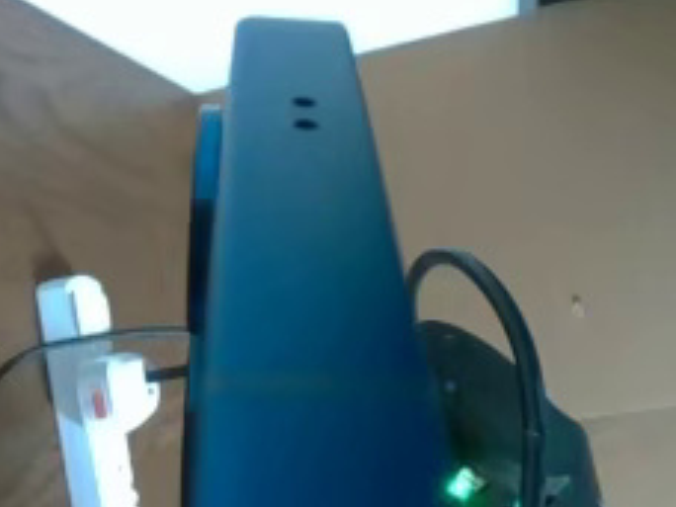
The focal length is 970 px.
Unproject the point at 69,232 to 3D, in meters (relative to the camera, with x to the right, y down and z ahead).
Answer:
(-0.198, -0.015, 0.695)

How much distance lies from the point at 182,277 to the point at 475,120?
339mm

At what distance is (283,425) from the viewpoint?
7.7 cm

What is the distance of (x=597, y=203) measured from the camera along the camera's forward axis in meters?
0.976

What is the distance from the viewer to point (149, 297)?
83.4 cm

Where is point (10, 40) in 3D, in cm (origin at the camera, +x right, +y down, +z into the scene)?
(-22.9, -14.9, 65.7)

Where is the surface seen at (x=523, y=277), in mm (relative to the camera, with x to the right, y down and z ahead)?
(182, 24, 989)

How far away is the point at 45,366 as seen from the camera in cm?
62.4

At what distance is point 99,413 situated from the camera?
610mm

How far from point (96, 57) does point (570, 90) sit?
0.468 m

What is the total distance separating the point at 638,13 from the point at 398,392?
0.964m

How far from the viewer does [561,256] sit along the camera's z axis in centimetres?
98.2

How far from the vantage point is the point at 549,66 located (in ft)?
3.248

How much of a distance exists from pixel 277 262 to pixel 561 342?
0.917 metres

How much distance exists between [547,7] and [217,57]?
33.3 centimetres

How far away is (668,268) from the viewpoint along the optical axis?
3.151 feet

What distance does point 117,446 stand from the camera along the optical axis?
0.648 m

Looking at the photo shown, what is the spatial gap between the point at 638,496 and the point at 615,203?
0.286m
